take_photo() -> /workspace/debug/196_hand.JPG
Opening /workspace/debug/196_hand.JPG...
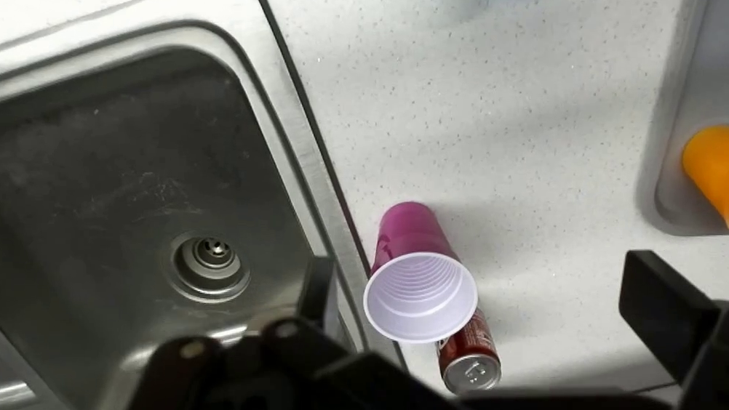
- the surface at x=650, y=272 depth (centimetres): 14.1
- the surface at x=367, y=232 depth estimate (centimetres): 53.3
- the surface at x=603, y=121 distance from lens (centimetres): 48.1
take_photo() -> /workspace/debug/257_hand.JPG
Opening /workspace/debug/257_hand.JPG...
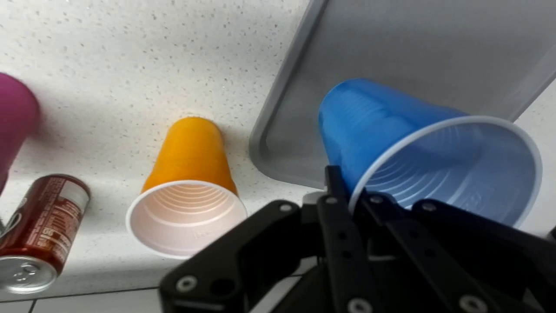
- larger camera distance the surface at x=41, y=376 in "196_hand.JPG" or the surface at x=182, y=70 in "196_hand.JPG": surface at x=41, y=376 in "196_hand.JPG"
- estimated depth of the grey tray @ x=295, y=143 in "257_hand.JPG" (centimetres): 37.0
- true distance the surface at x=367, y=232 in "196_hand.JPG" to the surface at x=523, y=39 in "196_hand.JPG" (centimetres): 23.0
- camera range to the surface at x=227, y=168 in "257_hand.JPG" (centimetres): 28.1
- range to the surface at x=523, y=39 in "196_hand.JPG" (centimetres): 44.5
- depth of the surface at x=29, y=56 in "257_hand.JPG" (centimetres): 26.6
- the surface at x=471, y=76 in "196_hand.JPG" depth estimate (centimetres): 45.9
